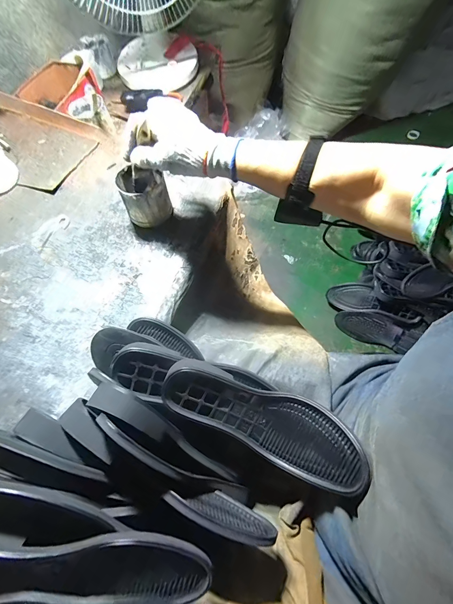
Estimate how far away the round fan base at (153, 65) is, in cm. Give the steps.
Edge pixels: (116, 64), (198, 64)
Actual size ≈ 25.3 cm
Size in the image = 198 - 116 = 82 px
Focal length ≈ 280 px
Depth = focal length × actual size / size in the image = 280 × 25.3 / 82 = 86.4 cm
